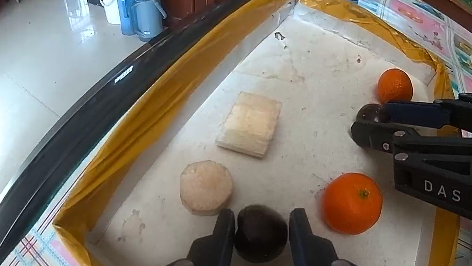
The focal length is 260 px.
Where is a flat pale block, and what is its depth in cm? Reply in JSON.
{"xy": [251, 124], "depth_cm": 14.3}
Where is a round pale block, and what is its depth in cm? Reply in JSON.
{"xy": [206, 186], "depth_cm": 13.3}
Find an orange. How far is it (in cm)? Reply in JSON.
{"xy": [352, 203], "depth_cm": 12.8}
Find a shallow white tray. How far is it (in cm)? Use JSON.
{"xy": [333, 56], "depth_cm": 23.8}
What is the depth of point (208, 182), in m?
0.13
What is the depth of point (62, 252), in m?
0.11
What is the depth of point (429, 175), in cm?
9.6
